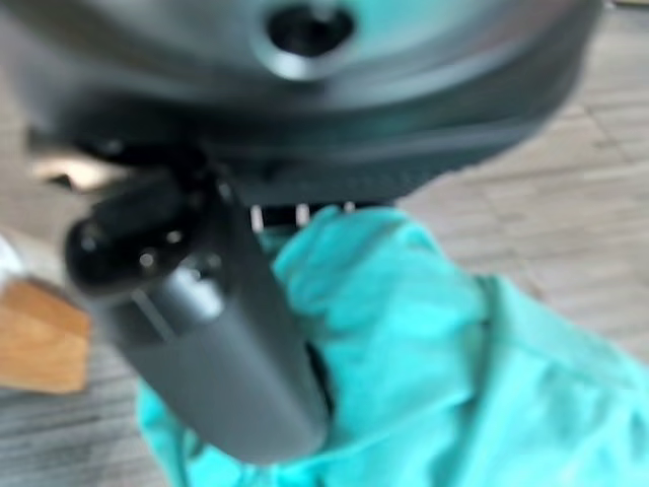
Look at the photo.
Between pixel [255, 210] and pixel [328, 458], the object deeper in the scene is pixel [255, 210].
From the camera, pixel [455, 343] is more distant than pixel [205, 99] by 3.5 centimetres.
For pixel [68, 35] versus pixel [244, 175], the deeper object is pixel [244, 175].
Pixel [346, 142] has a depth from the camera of 5.6 centimetres.
